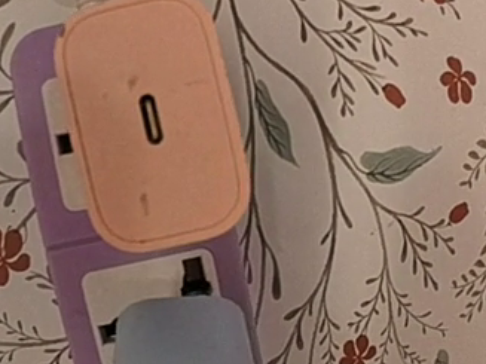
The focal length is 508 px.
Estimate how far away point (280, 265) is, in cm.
15.9
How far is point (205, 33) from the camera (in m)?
0.08
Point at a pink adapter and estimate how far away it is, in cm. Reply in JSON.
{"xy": [154, 119], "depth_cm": 8.2}
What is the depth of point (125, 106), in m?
0.08
